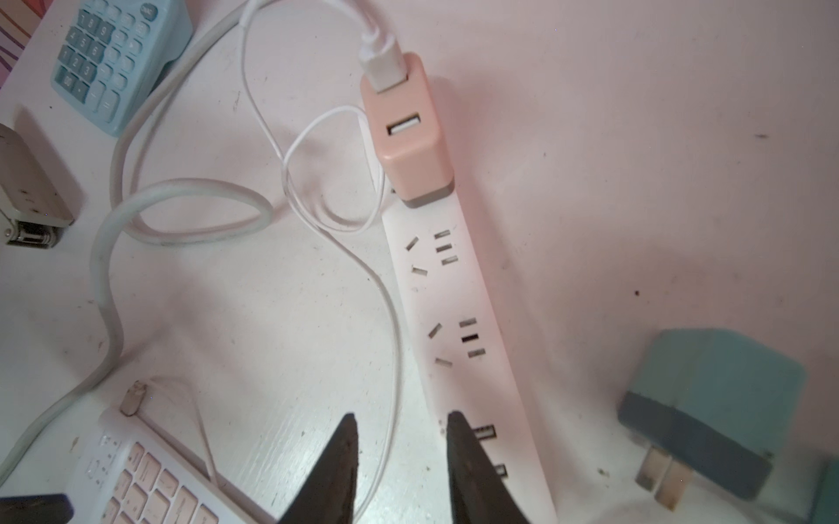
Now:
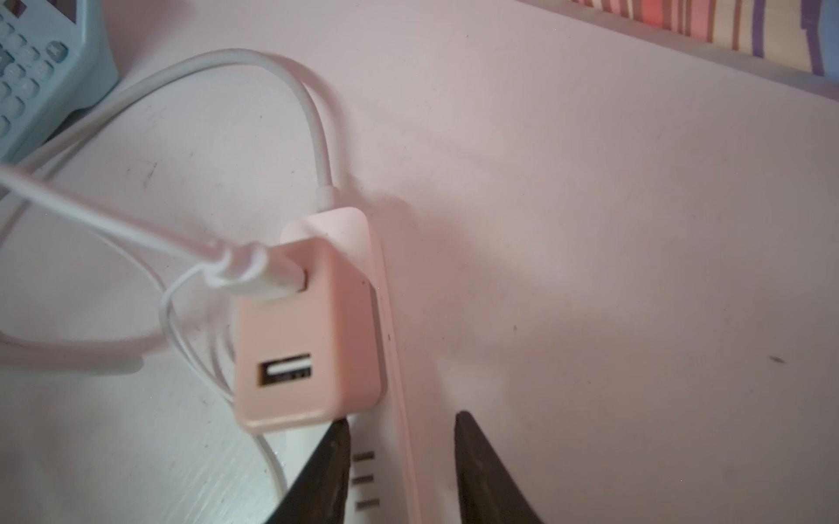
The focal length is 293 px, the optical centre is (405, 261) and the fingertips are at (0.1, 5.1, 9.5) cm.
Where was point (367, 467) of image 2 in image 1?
[449, 235]
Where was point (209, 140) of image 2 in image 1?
[278, 64]
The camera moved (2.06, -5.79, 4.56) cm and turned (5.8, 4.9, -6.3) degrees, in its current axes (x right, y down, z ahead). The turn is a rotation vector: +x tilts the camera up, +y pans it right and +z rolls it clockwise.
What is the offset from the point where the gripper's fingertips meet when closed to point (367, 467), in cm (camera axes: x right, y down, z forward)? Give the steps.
Match in image 1: (449, 235)
Lens distortion: small
Corrected for the turn = (449, 235) rotated by (-5.8, -4.9, 6.3) degrees = (425, 268)
Parallax in y = 268 - 467 = -199 px
Pixels from centre = 268 - 261 = 7 px
Depth = (focal length · move down - pixels from centre · move ahead) / parallax = (293 · (-5.79) - 7 · 4.56) / (-199) = (-1696.47 - 31.92) / (-199) = -1728.39 / (-199) = 8.7 cm
Right of the camera ≈ -1.1 cm
Down from the camera ≈ 5.7 cm
From the fingertips = (right, down, depth) - fingertips = (-1.1, 5.7, 8.7) - (0.1, 5.1, 9.5) = (-1.2, 0.6, -0.8) cm
Between the fingers? yes
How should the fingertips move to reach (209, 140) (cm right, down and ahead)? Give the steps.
Match in image 1: (278, 64)
Lens distortion: small
Corrected for the turn = (278, 64) rotated by (-5.8, -4.9, 6.3) degrees = (277, 85)
Parallax in x = 277 - 209 = 68 px
Pixels from centre = 277 - 405 = -128 px
Depth = (focal length · move right - pixels from centre · move ahead) / parallax = (293 · 2.06 - (-128) · 4.56) / 68 = (603.58 - (-583.68)) / 68 = 1187.26 / 68 = 17.5 cm
Right of the camera ≈ -11.7 cm
Down from the camera ≈ -6.8 cm
From the fingertips = (right, down, depth) - fingertips = (-11.7, -6.8, 17.5) - (0.1, 5.1, 9.5) = (-11.8, -11.9, 8.0) cm
Between the fingers? no
